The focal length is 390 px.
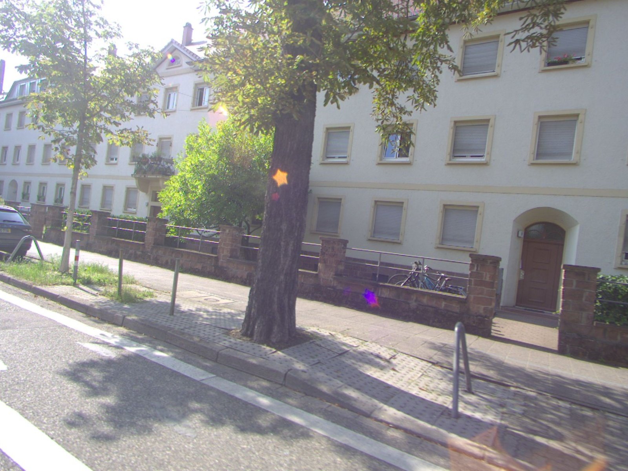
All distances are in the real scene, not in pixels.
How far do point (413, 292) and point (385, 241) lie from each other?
22.7 feet

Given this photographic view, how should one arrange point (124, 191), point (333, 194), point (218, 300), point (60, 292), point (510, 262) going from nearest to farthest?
point (60, 292)
point (218, 300)
point (510, 262)
point (333, 194)
point (124, 191)

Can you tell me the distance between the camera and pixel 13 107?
34.6 metres

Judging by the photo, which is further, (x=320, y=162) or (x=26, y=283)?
(x=320, y=162)

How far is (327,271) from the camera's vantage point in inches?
387

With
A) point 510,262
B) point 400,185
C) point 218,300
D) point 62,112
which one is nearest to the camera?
point 218,300

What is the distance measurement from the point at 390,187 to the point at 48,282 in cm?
1178

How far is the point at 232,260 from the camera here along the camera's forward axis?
37.4 ft

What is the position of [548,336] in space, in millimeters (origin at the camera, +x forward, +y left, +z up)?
(8817, -5329, -2221)

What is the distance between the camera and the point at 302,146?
515 centimetres

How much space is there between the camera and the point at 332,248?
32.1 ft

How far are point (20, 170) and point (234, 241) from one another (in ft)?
103

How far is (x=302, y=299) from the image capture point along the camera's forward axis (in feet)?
32.1

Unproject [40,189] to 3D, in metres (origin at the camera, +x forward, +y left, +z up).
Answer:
(30.98, 22.01, 3.55)

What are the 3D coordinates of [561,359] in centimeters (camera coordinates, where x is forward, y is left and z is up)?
(665, -424, -205)

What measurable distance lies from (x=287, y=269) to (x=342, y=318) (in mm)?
3210

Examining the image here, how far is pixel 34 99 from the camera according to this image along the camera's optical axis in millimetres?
7735

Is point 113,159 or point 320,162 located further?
point 113,159

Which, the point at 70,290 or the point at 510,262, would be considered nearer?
the point at 70,290

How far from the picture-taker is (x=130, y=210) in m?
24.6

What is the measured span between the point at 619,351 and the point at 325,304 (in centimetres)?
570

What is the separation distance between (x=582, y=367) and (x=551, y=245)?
7.96m

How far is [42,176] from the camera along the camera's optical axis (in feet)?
101
